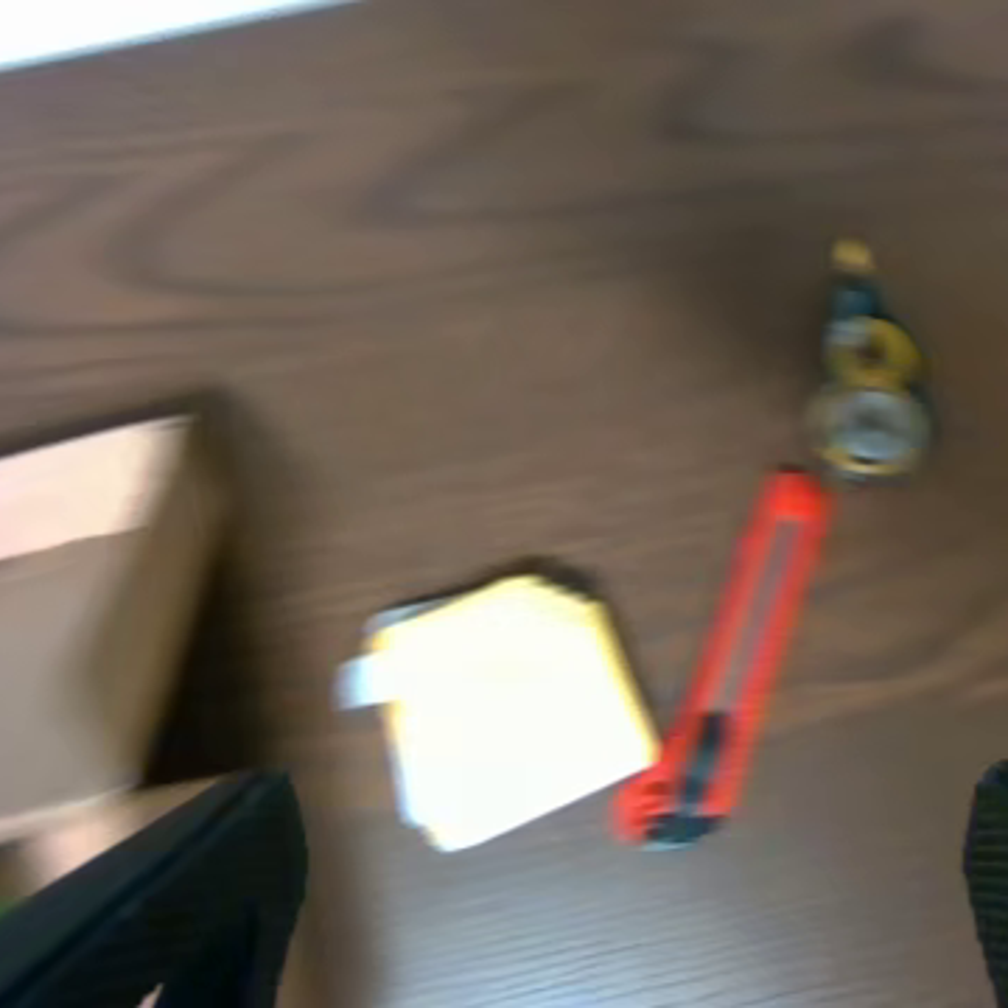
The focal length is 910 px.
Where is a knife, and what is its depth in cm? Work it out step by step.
Pixel: (732, 659)
Edge pixels: (656, 845), (823, 487)
Apparent span = sqrt((823 - 656)^2 + (845 - 487)^2) = 395 px
Real span: about 14.7 cm
Depth = focal length * real span / apparent span = 910 * 14.7 / 395 = 33.9 cm
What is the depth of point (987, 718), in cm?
33.8
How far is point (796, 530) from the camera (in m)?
0.348
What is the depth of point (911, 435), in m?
0.348
